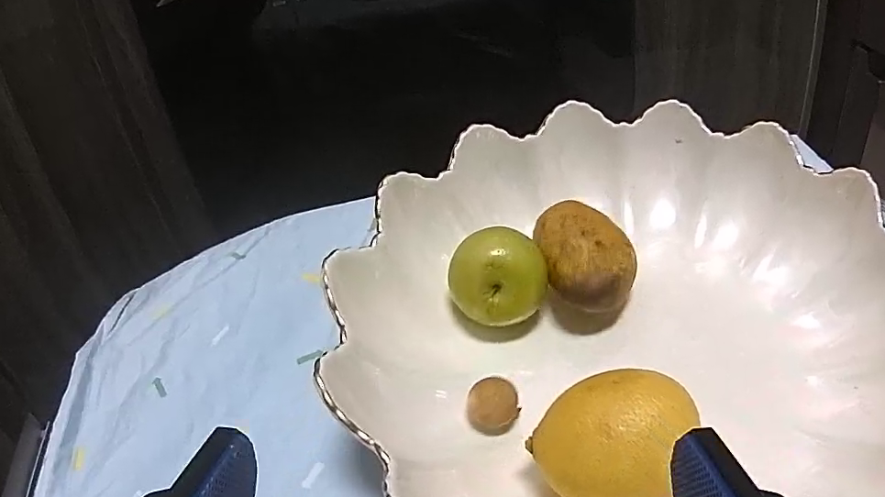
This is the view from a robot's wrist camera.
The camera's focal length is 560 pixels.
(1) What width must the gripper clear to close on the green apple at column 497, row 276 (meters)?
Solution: Around 0.048 m
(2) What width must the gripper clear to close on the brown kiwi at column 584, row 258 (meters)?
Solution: Around 0.045 m
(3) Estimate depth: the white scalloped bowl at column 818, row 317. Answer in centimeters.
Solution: Around 25.3 cm
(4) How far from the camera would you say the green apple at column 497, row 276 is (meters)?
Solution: Around 0.259 m
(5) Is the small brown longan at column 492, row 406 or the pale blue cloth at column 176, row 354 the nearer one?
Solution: The small brown longan
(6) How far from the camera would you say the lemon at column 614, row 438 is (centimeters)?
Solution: Around 17.7 cm
